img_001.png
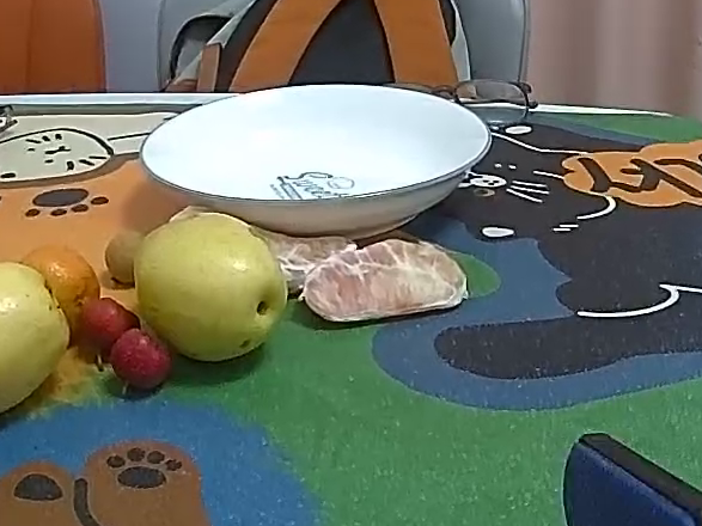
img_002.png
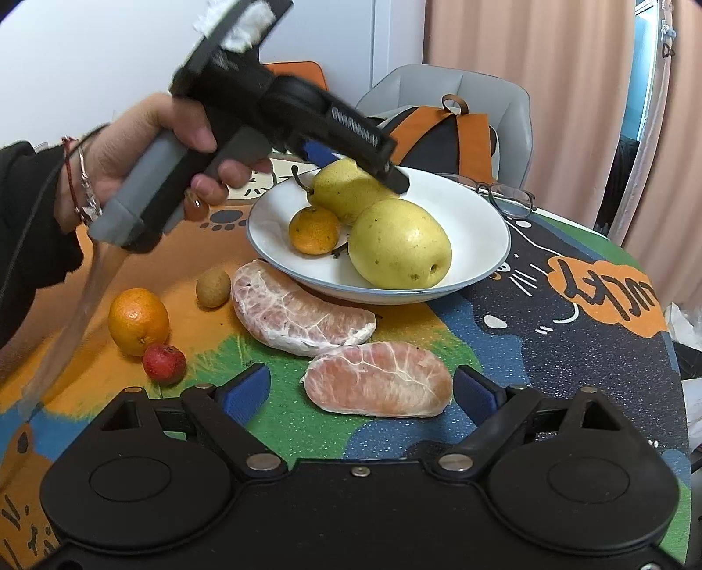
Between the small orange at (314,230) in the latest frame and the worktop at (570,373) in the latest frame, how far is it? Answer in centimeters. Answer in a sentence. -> The worktop at (570,373) in the latest frame and the small orange at (314,230) in the latest frame are 20.8 cm apart.
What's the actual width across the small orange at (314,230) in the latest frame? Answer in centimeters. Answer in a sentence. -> A grasp on the small orange at (314,230) in the latest frame requires a jaw opening of about 4.0 cm.
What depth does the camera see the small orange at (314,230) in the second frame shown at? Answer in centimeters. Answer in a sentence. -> The distance between the lens and the small orange at (314,230) in the second frame shown is 23.8 cm.
